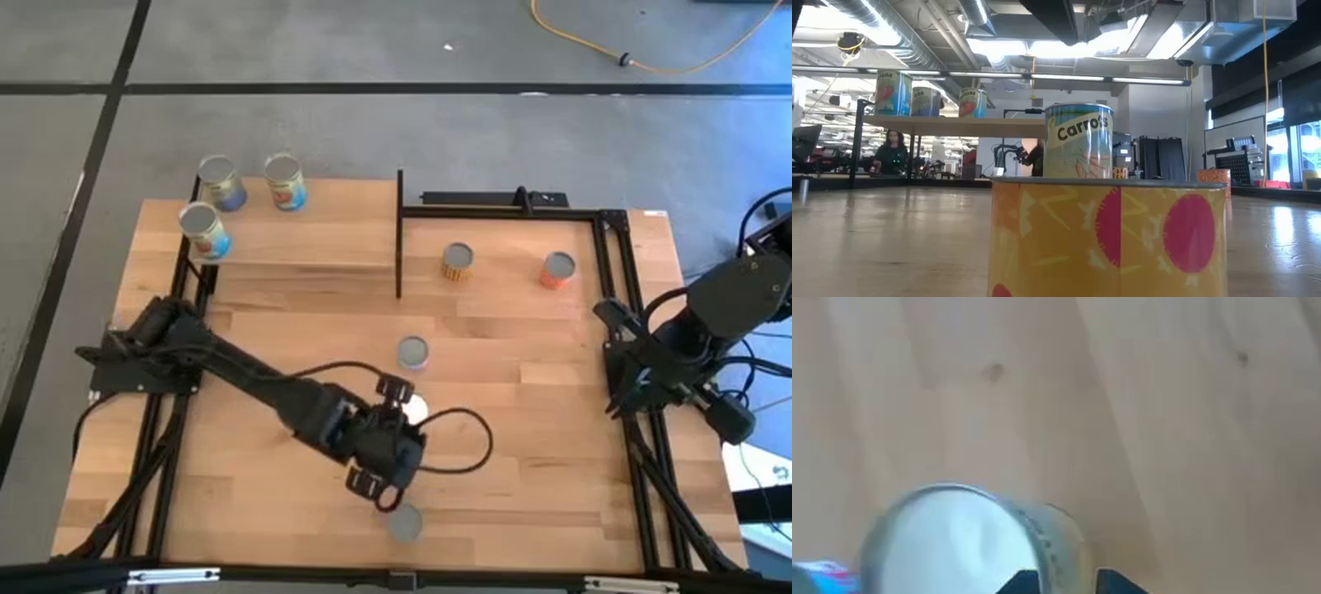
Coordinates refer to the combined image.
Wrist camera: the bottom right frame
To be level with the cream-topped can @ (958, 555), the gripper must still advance 0.059 meters.
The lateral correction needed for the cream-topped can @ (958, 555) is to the left.
